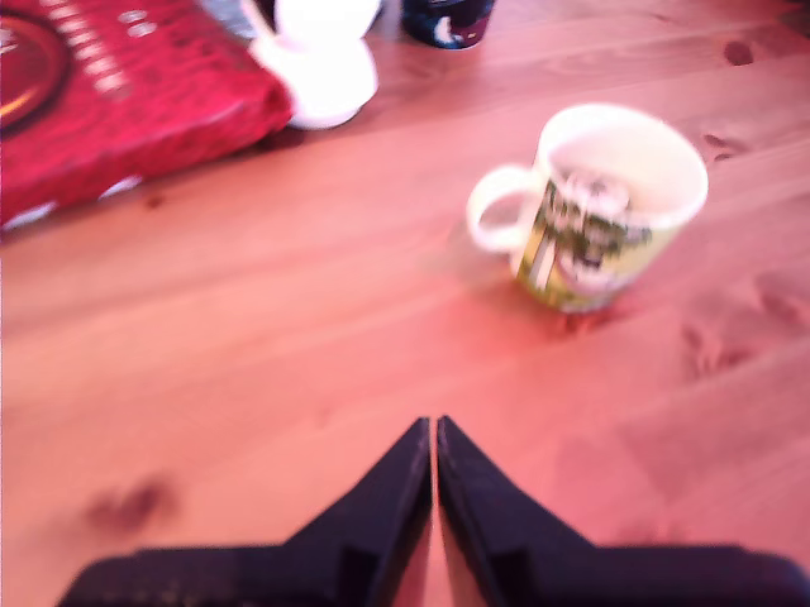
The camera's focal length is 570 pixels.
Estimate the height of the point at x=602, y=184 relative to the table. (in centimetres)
~3.9 cm
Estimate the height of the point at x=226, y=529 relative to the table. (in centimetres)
~0.0 cm
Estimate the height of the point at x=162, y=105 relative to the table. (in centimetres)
~4.4 cm
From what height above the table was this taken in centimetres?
~25.2 cm
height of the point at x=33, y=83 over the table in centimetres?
~4.9 cm
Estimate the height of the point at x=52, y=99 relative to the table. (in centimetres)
~4.7 cm
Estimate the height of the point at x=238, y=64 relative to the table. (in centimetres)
~4.4 cm
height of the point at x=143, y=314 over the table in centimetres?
~0.0 cm
